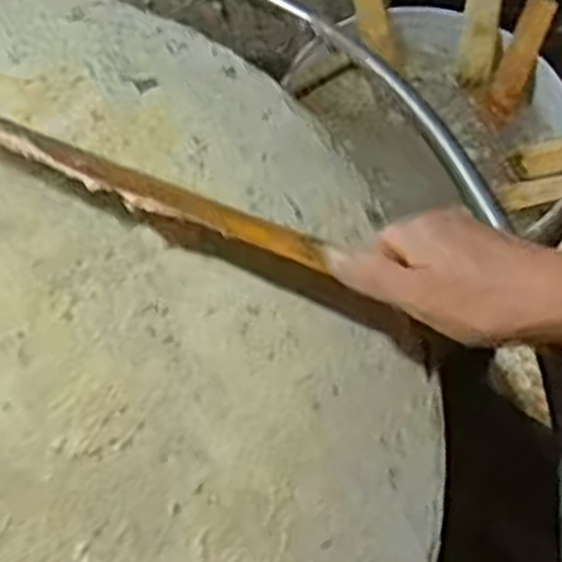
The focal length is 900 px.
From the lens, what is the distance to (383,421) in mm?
512

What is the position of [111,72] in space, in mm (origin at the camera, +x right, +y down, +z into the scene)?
(-118, -146, 618)

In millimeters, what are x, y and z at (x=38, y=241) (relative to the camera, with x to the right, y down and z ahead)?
(-147, -25, 557)

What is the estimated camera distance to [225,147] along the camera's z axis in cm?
59.3

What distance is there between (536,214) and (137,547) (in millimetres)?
495

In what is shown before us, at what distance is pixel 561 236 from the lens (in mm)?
770

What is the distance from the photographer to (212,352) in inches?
20.70

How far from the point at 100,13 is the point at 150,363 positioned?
275mm

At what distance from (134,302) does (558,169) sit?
441 millimetres

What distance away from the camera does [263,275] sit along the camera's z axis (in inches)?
21.59

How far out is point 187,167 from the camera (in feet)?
1.921

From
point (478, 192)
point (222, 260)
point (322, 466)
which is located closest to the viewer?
point (322, 466)

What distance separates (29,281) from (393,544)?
255mm

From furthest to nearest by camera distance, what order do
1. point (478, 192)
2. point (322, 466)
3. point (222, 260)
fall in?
1. point (478, 192)
2. point (222, 260)
3. point (322, 466)

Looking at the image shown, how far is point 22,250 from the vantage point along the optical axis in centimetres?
55.4

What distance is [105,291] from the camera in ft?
1.767

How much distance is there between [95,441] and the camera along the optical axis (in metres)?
0.501

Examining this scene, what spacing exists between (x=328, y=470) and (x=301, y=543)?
0.040 metres

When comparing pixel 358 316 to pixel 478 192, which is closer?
pixel 358 316

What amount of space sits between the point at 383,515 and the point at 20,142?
30.0 cm

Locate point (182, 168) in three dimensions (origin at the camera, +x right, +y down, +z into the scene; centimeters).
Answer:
(-6.4, -7.4, 58.5)

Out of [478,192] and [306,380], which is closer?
[306,380]
